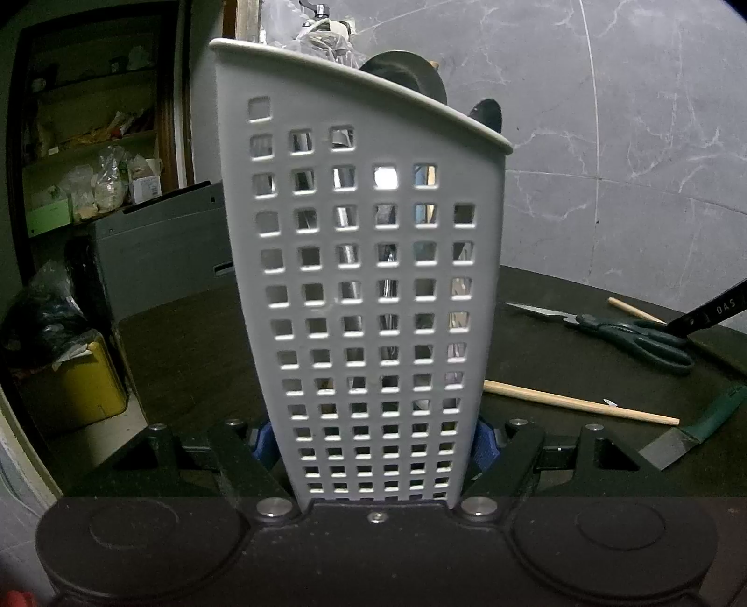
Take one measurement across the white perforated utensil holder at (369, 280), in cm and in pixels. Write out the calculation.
Physical size ≈ 5.3 cm
Edges: (235, 272), (497, 273)
Apparent size = sqrt((497 - 235)^2 + (273 - 272)^2) = 262 px
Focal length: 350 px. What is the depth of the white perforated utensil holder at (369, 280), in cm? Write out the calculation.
Depth = focal length * physical size / apparent size = 350 * 5.3 / 262 = 7.1 cm
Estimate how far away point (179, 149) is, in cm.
139.9
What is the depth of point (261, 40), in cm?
51.1
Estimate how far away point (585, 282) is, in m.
0.398
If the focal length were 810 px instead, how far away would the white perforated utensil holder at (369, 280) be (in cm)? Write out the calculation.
Depth = focal length * physical size / apparent size = 810 * 5.3 / 262 = 16.4 cm
